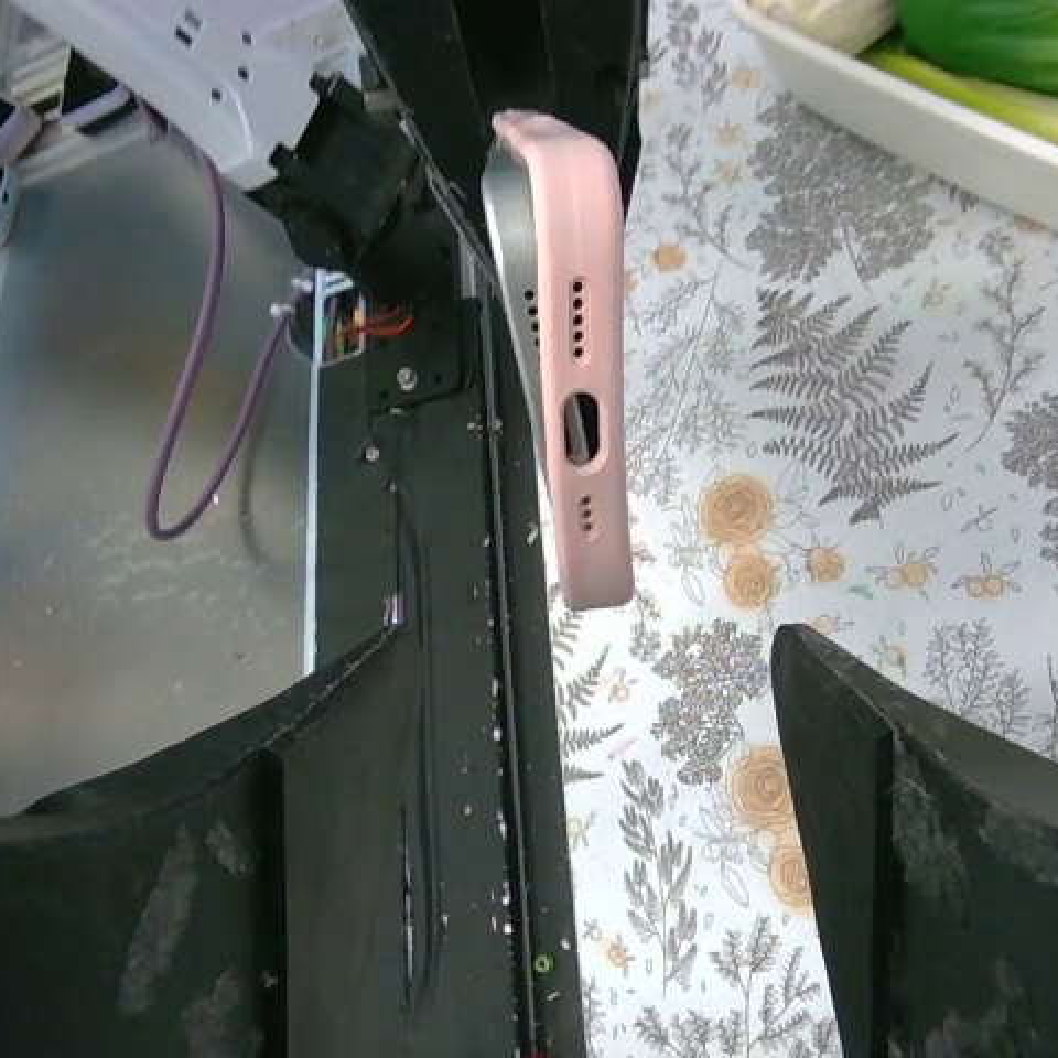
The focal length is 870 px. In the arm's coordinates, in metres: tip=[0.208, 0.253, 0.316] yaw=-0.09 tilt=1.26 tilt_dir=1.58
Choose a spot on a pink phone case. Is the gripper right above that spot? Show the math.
Pink phone case: at (578, 214)
Spot straight below the gripper: (786, 796)
Error right in the picture ≈ 0.016 m (measured parallel to the ground, though from here the point appears left of the landing spot)
Error up in the picture ≈ 0.045 m
Picture right, in the arm's axes = (cos(yaw), sin(yaw)) = (cos(-0.09), sin(-0.09)) = (0.996, -0.090)
Picture up, in the arm's axes = (-sin(yaw), cos(yaw)) = (0.090, 0.996)
Move = error right × picture right + error up × picture up = 0.016 × (0.996, -0.090) + 0.045 × (0.090, 0.996) = (0.020, 0.043) m
New position = tip + move = (0.208, 0.253) + (0.020, 0.043) = (0.228, 0.296) m
Distance to move = √(0.020² + 0.043²) = 0.047 m
Lined up (within 0.02 m)? 0.047 ≥ 0.02, so no
